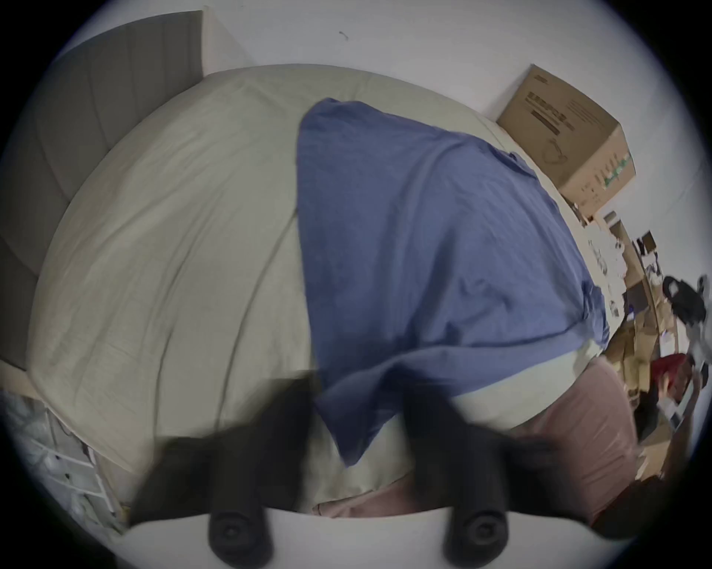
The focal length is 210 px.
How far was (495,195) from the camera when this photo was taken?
27.0cm

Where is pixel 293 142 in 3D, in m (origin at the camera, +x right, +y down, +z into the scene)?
(-0.075, -0.173, 0.209)

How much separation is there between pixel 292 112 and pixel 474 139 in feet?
1.277

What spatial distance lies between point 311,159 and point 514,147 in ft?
2.882

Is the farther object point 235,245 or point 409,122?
point 409,122

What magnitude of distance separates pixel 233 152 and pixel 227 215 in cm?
10.4

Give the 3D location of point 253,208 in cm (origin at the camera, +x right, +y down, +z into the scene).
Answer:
(-8.8, -6.6, 15.9)

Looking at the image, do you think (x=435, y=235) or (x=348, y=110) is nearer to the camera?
(x=435, y=235)

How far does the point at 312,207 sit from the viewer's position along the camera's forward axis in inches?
6.92

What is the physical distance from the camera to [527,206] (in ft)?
0.969

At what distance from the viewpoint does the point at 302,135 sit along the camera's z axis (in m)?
0.218

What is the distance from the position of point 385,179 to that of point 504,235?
0.582 ft

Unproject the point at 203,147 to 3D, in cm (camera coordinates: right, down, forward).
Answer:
(-19.2, -17.4, 18.0)

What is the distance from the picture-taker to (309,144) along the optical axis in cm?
21.3

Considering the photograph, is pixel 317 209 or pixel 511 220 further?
pixel 511 220

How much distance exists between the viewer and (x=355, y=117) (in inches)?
10.65

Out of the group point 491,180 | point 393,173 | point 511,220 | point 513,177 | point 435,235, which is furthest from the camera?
point 513,177

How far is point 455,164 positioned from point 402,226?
0.639ft

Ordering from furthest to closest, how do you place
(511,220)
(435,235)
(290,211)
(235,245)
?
(511,220) > (435,235) > (290,211) > (235,245)

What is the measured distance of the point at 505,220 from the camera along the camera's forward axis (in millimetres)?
249

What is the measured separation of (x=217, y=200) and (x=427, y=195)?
8.49 inches

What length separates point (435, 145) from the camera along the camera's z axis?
28.5cm

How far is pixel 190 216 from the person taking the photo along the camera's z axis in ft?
0.467
